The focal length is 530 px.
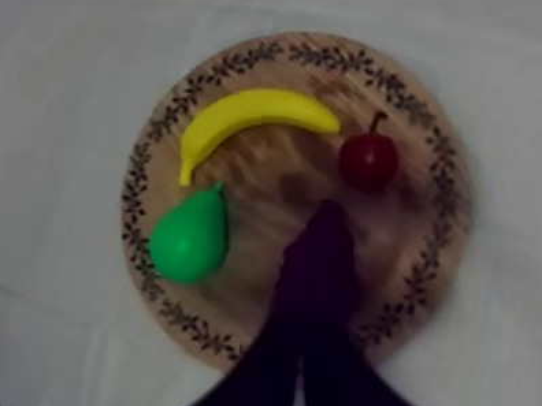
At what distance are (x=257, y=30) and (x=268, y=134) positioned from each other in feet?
0.342

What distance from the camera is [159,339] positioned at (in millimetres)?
464

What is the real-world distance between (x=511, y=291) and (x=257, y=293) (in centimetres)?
20.9

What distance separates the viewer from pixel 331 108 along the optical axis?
444 mm

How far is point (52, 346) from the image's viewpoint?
1.614ft

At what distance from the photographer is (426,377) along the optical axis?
0.401 metres

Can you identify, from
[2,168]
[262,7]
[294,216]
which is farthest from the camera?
[2,168]

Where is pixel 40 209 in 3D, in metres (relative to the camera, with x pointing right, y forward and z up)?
(-0.240, 0.516, -0.007)

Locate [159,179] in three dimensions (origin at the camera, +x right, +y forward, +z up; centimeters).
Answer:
(-10.1, 47.7, 2.1)

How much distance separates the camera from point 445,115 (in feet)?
1.352

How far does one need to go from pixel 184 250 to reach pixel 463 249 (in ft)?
0.714

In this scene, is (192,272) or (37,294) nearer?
(192,272)

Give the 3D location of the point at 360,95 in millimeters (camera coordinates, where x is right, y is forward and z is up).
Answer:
(75, 436, 91)

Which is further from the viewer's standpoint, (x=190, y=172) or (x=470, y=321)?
(x=190, y=172)

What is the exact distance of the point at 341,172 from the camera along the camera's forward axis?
413mm

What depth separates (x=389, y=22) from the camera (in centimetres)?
45.0

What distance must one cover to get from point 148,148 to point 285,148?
0.129 meters

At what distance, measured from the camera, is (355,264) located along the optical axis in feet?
1.368

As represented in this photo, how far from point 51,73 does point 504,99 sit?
461 mm

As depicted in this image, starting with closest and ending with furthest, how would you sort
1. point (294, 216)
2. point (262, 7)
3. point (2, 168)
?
1. point (294, 216)
2. point (262, 7)
3. point (2, 168)

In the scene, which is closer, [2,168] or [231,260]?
[231,260]

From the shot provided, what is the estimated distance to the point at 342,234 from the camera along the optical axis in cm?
40.3

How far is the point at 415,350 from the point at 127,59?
0.387 metres
